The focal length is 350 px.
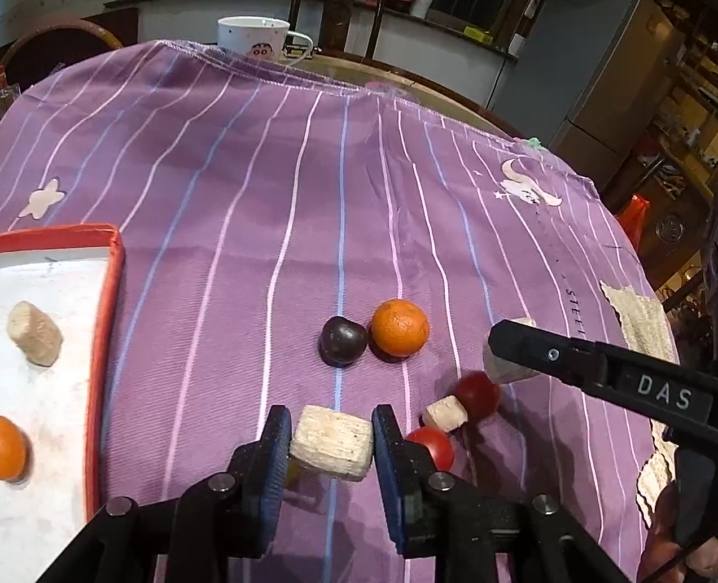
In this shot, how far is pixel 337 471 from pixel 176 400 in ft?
0.36

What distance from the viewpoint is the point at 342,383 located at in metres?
0.20

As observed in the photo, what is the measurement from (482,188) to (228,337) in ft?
1.13

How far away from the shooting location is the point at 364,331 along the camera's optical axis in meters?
0.20

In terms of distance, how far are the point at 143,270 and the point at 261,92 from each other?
0.34 metres

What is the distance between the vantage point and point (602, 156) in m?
1.32

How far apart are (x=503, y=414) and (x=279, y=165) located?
0.940 ft

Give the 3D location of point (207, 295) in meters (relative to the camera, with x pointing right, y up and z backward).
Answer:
(-0.096, -0.001, -0.207)

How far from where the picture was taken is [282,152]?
1.072ft

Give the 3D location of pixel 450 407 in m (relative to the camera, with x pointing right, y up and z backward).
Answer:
(0.053, -0.065, -0.187)

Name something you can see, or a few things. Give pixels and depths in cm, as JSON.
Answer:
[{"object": "red-rimmed white tray", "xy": [105, 306], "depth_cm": 15.1}, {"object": "white mug", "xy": [254, 38], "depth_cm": 35.6}, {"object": "dark plum", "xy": [343, 341], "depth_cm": 19.6}, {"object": "purple striped cloth", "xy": [243, 216], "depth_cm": 25.3}, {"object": "beige cork-like cylinder", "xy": [332, 448], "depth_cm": 10.3}]

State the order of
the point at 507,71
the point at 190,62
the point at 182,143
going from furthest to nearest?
the point at 507,71 → the point at 190,62 → the point at 182,143

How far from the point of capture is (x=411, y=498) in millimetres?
71

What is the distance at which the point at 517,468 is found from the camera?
0.19m

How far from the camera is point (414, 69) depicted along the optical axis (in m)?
1.44

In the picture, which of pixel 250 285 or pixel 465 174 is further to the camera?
pixel 465 174

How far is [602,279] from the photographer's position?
1.279 feet

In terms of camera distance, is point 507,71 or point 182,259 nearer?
point 182,259
